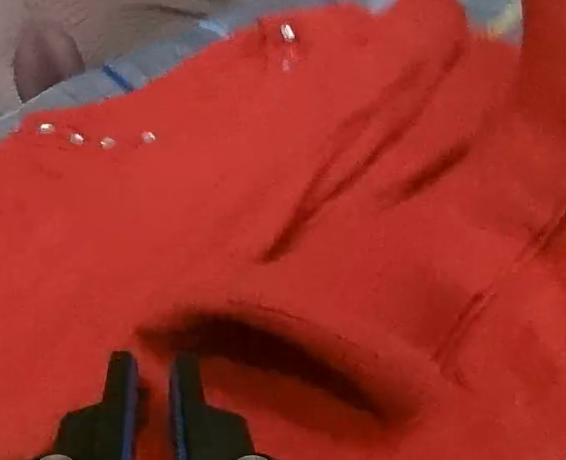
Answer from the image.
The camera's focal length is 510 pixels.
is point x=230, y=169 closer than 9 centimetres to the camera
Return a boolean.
false
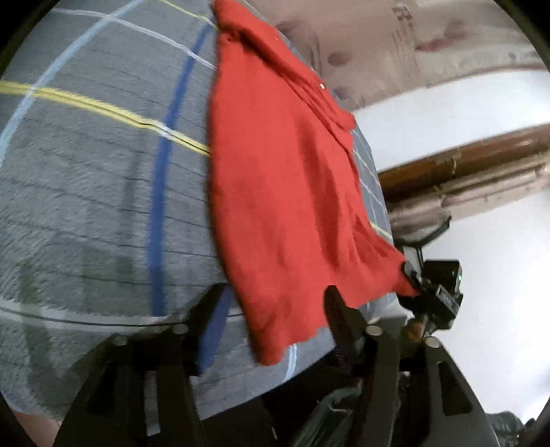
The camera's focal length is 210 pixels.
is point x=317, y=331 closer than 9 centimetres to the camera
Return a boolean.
false
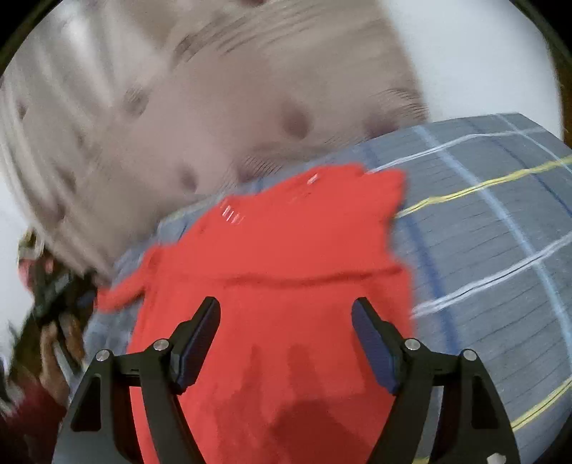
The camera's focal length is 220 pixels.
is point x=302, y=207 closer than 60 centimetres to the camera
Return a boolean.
true
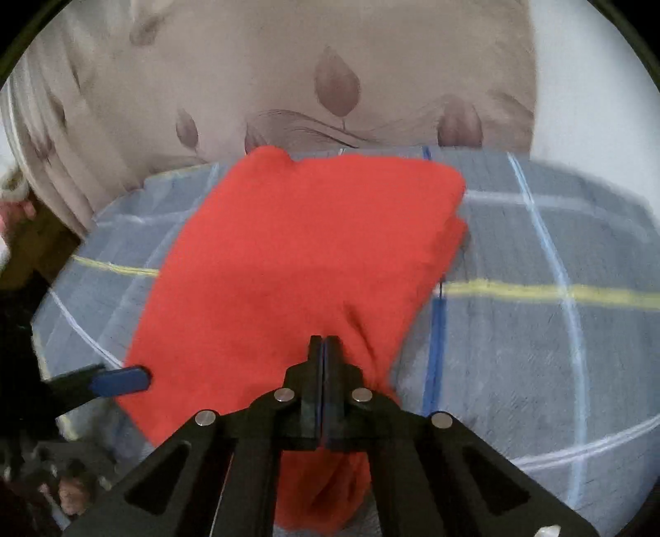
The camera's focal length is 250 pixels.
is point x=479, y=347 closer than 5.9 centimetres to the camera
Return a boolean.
false
